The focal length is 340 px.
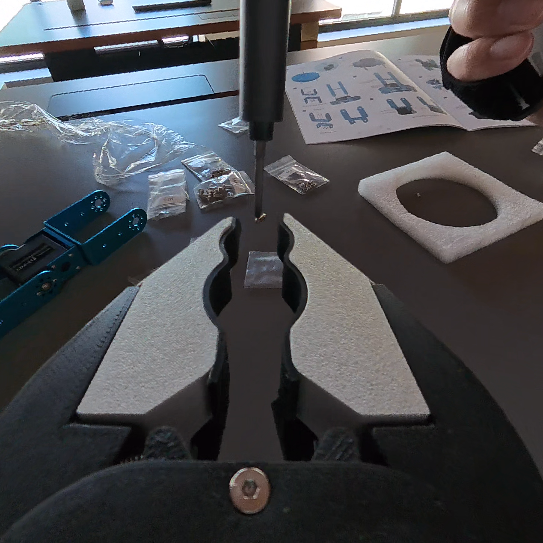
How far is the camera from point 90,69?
116.5 cm

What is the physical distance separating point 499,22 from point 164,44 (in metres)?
1.487

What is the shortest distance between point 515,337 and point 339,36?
3.687m

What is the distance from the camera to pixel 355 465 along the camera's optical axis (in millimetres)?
55

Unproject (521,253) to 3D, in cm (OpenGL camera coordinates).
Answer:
(20.4, 1.7, -29.0)

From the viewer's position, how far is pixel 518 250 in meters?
0.292

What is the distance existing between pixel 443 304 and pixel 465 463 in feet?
0.720

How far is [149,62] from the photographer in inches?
48.88

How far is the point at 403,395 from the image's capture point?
2.73 inches

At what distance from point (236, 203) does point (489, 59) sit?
0.239m

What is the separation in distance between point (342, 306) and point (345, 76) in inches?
22.18

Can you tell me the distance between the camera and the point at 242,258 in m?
0.291

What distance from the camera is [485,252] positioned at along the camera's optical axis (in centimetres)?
29.2

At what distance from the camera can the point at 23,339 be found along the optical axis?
24.0cm

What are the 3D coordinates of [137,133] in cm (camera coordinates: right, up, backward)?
(-17.4, 17.8, -42.6)

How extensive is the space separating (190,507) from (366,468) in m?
0.026

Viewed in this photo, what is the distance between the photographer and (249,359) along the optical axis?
0.231 m

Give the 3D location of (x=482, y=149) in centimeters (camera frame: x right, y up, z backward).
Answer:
(24.4, 14.4, -40.0)
